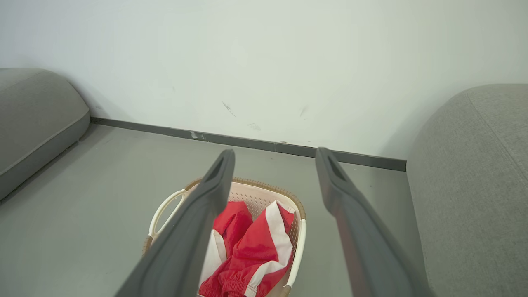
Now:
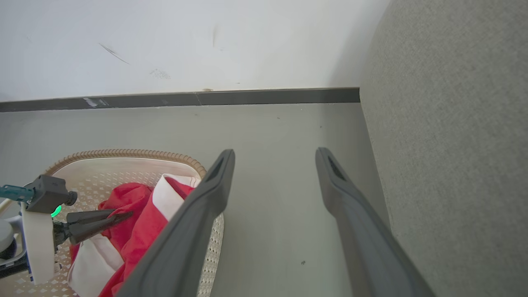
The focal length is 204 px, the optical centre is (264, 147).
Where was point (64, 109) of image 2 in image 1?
[170, 135]
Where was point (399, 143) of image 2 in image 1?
[434, 208]
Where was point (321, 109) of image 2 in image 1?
[373, 172]
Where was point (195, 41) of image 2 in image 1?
[289, 112]
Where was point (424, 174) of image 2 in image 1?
[447, 228]
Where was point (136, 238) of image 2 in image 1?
[247, 239]
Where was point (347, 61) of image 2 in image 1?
[398, 141]
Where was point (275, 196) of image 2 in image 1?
[333, 233]
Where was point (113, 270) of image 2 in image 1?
[221, 261]
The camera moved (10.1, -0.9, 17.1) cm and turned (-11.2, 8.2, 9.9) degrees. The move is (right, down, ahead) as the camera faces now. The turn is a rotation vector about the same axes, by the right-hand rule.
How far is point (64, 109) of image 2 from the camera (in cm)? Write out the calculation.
Match in image 1: (170, 135)
Lens distortion: too large to triangulate
Depth ≈ 64.7 cm
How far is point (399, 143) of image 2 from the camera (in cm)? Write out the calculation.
Match in image 1: (434, 208)
Lens distortion: small
Corrected for the turn = (434, 208) rotated by (11.2, -8.2, -9.9) degrees = (390, 139)
Parallax in x = 390 - 399 = -9 px, too small to triangulate
Depth ≈ 21.8 cm
